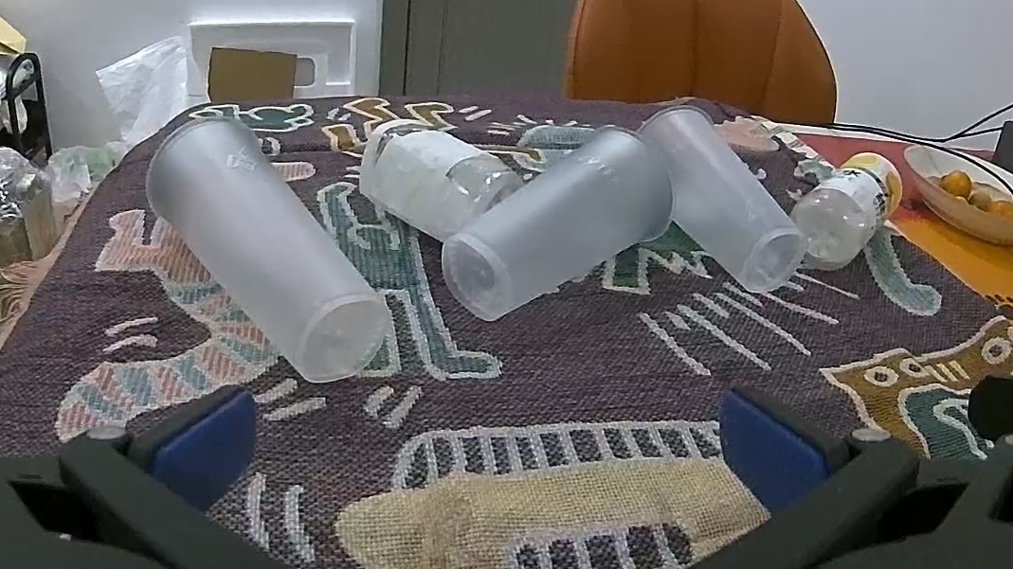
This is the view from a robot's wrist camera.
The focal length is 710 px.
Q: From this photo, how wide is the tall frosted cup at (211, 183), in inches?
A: 2.5 inches.
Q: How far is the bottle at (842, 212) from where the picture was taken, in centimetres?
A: 47.5 centimetres.
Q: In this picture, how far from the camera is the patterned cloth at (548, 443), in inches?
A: 12.9 inches.
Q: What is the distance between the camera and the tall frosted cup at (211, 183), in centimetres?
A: 38.5 centimetres.
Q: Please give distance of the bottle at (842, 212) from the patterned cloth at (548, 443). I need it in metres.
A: 0.297 metres.
